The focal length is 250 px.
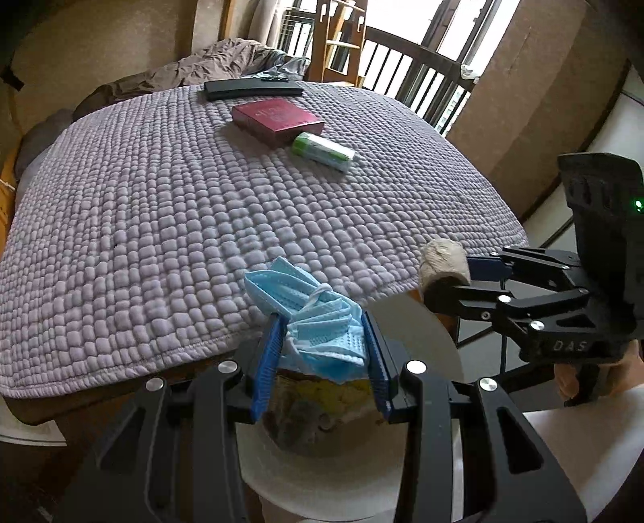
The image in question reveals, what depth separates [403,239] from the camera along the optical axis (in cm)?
21.0

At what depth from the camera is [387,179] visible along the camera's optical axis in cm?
25.7

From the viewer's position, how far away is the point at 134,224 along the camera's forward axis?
15.1 cm

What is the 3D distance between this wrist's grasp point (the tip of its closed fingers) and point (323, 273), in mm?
49

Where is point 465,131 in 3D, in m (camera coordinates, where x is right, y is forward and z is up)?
(0.769, 1.003, 0.699)

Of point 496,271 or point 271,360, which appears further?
point 496,271

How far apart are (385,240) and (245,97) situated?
0.305 m

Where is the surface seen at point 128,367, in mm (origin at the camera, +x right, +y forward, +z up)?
(-112, 104, -61)

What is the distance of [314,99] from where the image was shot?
345mm

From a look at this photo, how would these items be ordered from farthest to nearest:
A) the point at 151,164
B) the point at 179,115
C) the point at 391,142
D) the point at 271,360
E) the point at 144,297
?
the point at 391,142, the point at 179,115, the point at 151,164, the point at 144,297, the point at 271,360

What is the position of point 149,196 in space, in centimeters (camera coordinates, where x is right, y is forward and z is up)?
(-14.2, 16.8, 5.6)

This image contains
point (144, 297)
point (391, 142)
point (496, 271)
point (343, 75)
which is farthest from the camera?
point (343, 75)

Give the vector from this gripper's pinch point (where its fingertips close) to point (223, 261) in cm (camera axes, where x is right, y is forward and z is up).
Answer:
(-6.4, 2.6, 3.6)

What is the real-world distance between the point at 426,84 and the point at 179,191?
2024mm

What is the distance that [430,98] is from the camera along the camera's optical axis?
1.399m

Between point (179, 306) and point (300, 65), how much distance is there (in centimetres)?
188.1

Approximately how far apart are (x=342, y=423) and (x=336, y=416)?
17 millimetres

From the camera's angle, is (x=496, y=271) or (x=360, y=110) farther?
(x=360, y=110)

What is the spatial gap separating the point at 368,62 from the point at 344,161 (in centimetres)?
224.9

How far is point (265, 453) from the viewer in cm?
27.0

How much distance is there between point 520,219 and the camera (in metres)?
0.873

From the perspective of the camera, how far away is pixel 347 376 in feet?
0.298

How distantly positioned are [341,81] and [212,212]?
1.631 meters

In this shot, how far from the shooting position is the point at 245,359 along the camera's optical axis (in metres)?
0.079

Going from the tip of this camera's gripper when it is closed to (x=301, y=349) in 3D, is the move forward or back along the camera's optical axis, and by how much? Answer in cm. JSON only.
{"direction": "back", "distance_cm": 4.0}

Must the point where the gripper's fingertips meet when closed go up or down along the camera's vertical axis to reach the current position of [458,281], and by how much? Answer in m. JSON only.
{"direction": "up", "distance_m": 0.025}

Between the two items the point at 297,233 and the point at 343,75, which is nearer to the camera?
the point at 297,233
